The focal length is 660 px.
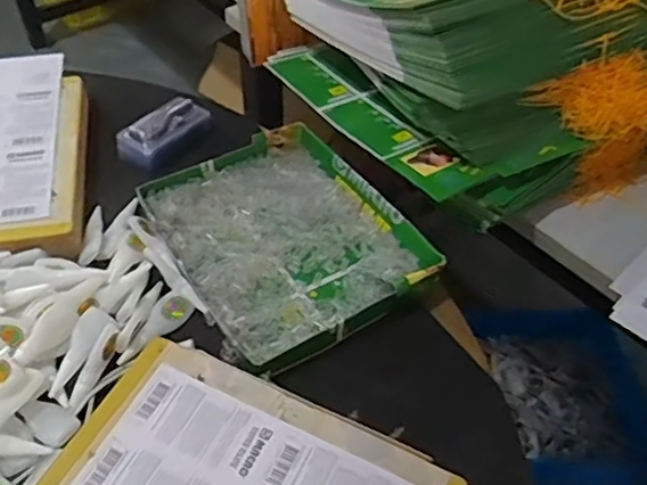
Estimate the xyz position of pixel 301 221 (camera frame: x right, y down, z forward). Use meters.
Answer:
(-0.024, -0.022, 0.700)

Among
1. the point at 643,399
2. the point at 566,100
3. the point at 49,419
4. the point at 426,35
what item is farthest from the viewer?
the point at 643,399

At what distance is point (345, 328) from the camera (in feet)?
1.97

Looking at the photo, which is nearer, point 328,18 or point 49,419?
point 49,419

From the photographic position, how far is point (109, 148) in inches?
30.45

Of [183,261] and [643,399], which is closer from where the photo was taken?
[183,261]

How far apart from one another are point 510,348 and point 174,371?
3.590 ft

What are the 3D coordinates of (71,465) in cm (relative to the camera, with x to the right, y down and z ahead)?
(-18.4, 16.2, 47.5)

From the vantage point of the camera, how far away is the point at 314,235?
27.28 inches

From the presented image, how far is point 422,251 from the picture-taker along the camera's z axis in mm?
654

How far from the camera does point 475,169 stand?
2.143ft

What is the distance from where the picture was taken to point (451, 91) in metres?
0.60

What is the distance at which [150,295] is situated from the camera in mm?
616

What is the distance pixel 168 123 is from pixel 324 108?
183mm

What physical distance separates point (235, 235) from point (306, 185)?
10.3cm

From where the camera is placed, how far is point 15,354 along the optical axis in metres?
0.54

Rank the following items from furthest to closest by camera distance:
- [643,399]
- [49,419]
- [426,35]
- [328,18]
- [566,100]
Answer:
[643,399] → [328,18] → [566,100] → [426,35] → [49,419]

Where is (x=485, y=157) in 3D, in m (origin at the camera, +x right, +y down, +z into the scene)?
(0.157, -0.082, 0.653)

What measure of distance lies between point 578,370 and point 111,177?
1.09 m

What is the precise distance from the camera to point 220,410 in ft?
1.67

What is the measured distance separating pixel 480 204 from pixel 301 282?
192 millimetres

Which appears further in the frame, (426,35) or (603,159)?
(603,159)

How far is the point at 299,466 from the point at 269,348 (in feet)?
0.42
